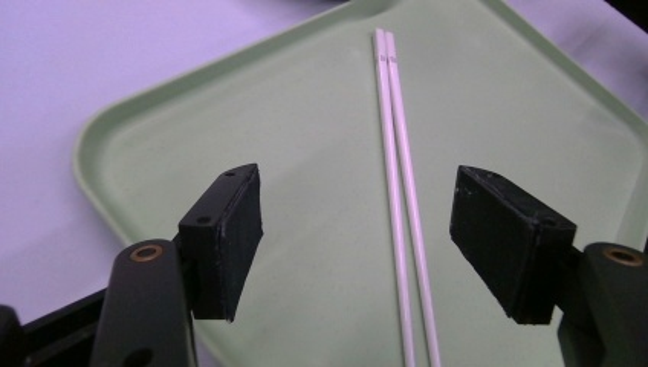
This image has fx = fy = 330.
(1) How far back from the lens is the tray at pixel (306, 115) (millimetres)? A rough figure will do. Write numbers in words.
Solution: Two hundred two millimetres
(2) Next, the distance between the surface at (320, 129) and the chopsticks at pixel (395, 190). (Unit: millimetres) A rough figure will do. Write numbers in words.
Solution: Fifty-eight millimetres
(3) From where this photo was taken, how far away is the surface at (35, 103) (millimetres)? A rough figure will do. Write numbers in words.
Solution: One hundred sixty-two millimetres
